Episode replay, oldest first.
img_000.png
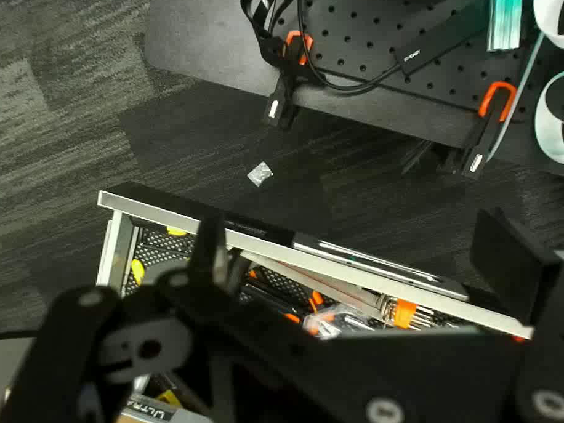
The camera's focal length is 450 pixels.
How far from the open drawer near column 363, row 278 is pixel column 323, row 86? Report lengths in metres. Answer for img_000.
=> About 0.221 m.
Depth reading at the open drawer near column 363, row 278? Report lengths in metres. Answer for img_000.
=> About 0.473 m.
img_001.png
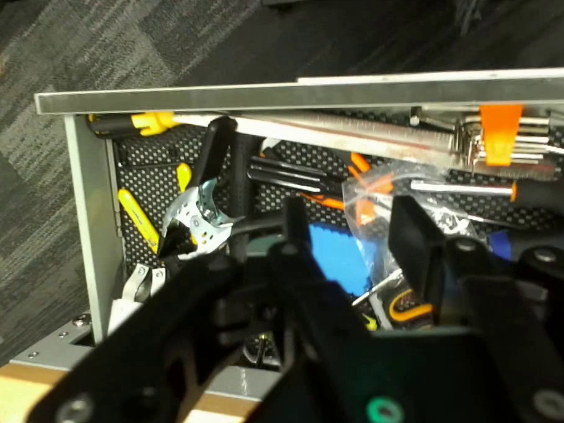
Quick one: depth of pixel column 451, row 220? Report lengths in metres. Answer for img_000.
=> About 1.247 m.
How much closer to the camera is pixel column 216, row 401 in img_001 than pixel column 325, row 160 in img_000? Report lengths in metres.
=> 0.926 m.
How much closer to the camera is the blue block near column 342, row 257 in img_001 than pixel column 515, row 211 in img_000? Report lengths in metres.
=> 0.853 m.
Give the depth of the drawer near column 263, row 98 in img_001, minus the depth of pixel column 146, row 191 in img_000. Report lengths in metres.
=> -0.223 m.
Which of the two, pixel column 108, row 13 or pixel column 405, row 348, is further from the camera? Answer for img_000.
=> Pixel column 108, row 13.
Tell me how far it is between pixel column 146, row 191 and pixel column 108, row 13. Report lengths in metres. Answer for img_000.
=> About 0.976 m.
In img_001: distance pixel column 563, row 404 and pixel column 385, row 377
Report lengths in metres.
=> About 0.027 m.
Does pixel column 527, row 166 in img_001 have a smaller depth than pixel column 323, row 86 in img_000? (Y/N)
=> Y.
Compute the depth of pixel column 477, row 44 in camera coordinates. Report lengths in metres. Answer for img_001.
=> About 0.984 m.
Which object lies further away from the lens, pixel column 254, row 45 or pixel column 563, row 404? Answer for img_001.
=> Pixel column 254, row 45.
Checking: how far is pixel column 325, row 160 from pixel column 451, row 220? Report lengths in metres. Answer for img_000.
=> About 0.393 m.
